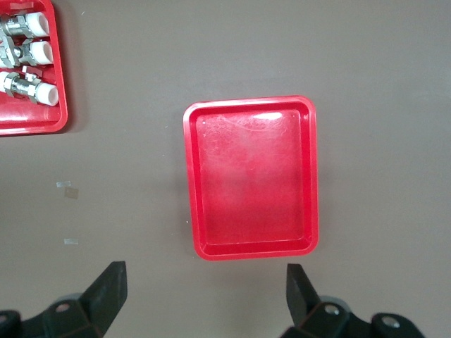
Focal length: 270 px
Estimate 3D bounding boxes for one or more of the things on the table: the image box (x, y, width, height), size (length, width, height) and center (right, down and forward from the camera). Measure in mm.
- red plastic tray: [184, 96, 135, 164]; [327, 262, 31]; [58, 23, 570] mm

